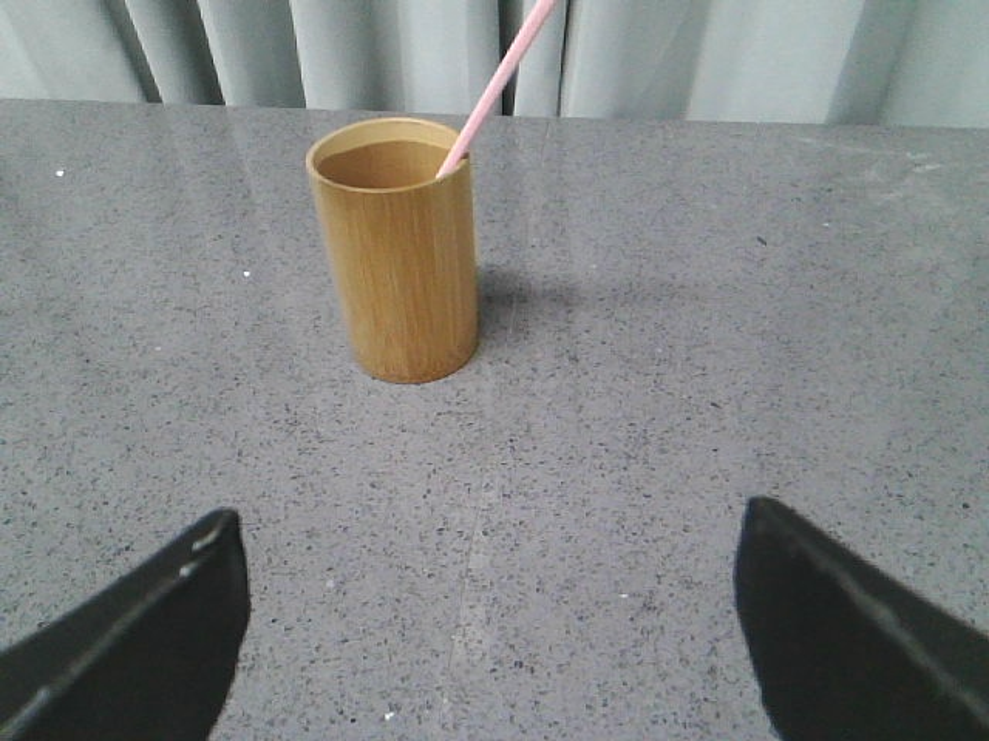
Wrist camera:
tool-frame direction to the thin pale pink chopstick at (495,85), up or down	up
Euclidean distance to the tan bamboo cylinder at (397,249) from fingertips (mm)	275
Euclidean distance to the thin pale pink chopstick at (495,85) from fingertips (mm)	282
